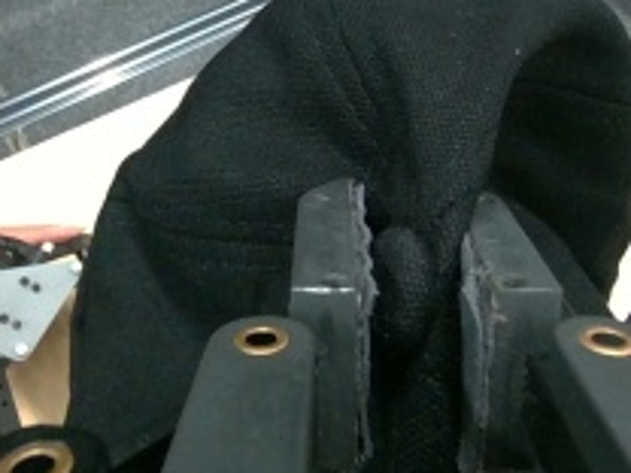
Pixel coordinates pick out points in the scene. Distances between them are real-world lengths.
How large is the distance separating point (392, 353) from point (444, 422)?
12 millimetres

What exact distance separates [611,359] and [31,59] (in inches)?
62.46

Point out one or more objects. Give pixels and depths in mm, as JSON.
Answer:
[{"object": "black cap", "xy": [395, 89], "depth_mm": 113}]

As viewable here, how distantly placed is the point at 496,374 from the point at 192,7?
1583 millimetres

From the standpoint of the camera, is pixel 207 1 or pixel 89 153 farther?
pixel 207 1

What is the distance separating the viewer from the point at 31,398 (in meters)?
0.44

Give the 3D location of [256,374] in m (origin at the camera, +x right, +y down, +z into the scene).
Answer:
(-0.006, 0.014, 0.068)

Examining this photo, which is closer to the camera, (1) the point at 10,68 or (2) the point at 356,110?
(2) the point at 356,110

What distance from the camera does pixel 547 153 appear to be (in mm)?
165

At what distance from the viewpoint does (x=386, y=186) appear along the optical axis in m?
0.11

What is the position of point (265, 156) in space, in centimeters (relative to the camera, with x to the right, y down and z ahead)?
(-1.0, -1.6, 13.1)

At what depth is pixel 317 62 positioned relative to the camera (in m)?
0.13

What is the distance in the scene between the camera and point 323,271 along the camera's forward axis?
3.30 inches

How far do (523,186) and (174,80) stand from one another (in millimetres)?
1342

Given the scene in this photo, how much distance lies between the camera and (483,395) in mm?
82

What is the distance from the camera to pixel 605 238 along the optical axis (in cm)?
17.9

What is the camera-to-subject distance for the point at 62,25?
1507 millimetres

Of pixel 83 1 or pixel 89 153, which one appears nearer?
pixel 89 153
